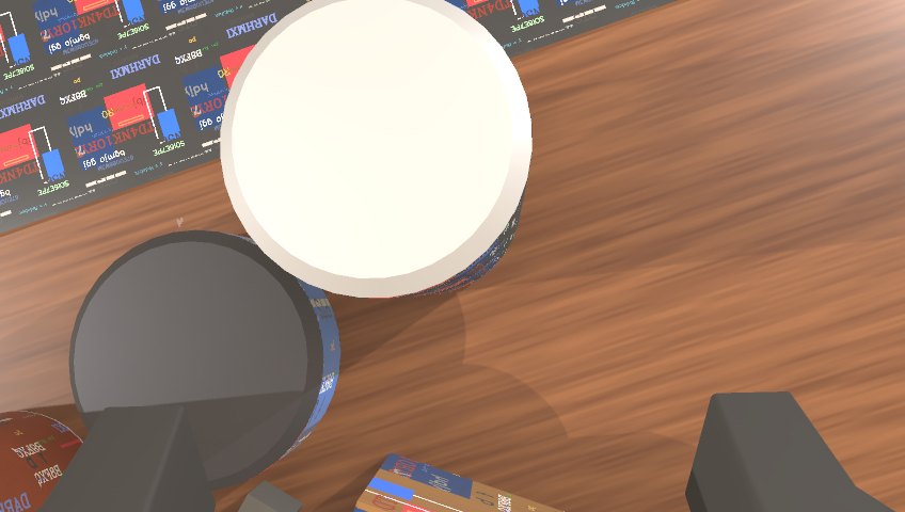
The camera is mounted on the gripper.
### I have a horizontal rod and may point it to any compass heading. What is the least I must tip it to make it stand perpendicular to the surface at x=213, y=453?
90°

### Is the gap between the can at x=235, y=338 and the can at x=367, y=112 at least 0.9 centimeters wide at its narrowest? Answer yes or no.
yes

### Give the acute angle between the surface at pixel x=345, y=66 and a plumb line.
90°

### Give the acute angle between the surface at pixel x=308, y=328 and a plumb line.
46°

